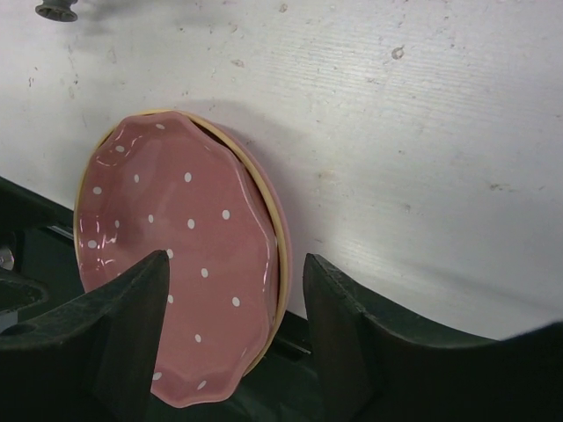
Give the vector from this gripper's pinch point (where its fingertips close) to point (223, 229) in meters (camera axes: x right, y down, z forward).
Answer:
(-0.017, -0.007, 0.080)

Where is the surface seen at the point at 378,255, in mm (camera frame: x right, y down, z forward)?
(58, 27, 239)

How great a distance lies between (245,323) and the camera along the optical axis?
0.218m

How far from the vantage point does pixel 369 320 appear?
3.21 inches

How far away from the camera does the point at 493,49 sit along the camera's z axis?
20.2cm

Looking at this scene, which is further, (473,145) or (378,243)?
(378,243)

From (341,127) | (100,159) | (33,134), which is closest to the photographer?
(341,127)

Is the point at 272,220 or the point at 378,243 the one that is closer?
the point at 272,220

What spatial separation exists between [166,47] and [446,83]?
0.639 feet

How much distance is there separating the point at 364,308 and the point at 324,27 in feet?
0.642

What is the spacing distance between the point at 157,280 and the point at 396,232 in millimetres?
155

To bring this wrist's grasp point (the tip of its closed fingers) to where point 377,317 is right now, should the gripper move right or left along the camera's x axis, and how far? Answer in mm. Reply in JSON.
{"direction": "right", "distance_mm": 39}

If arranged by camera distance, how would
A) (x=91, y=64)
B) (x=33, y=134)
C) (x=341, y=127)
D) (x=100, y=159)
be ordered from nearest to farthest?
(x=341, y=127) < (x=100, y=159) < (x=91, y=64) < (x=33, y=134)

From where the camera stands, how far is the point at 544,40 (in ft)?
0.636

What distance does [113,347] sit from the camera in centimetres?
8.0

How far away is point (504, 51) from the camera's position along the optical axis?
0.658ft

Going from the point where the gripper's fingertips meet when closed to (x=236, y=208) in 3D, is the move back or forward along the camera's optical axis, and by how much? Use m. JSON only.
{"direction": "forward", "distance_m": 0.072}

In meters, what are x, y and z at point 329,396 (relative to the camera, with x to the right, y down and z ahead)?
(0.013, 0.052, 0.108)

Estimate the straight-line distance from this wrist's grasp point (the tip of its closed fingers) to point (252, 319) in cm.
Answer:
7.9

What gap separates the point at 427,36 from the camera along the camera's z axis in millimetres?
213

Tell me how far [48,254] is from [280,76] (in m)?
0.301

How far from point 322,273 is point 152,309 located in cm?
5.3

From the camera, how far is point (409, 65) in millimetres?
218

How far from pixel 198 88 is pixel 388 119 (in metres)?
0.136

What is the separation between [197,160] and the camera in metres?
0.236

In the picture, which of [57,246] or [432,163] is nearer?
[432,163]

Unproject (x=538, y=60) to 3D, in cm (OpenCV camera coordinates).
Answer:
(12.3, -7.3, 19.6)
